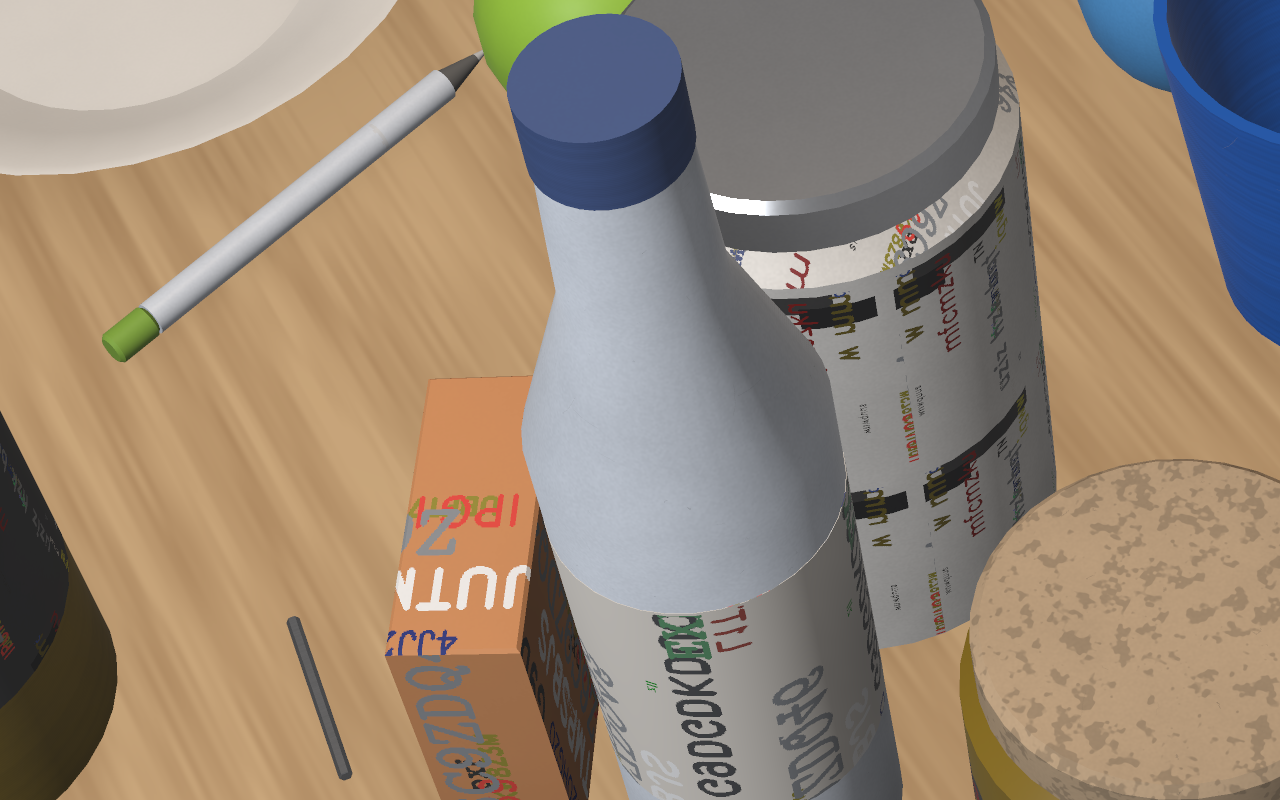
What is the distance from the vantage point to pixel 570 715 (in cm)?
72.4

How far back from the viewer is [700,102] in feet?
2.158

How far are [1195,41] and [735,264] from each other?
0.679 ft

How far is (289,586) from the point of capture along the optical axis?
79.3cm

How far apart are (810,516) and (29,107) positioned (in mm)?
357

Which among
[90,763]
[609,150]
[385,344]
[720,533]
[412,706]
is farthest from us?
[385,344]

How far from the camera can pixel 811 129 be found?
0.649 metres

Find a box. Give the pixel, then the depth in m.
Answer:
[487,610], 0.683 m

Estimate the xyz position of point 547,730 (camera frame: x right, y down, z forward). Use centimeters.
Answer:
(-2.0, 7.0, 70.0)

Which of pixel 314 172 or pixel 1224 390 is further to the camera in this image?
pixel 314 172

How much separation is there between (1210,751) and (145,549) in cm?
29.9

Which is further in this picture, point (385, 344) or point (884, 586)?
point (385, 344)

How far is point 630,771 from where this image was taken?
695mm

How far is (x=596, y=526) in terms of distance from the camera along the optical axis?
61.4 cm

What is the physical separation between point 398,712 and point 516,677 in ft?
0.292

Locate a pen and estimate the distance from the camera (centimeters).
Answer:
(285,210), 85.9 centimeters

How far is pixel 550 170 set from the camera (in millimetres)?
558

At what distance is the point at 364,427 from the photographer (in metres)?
0.820

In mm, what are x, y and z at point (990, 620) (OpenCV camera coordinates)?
(68, 43, 641)
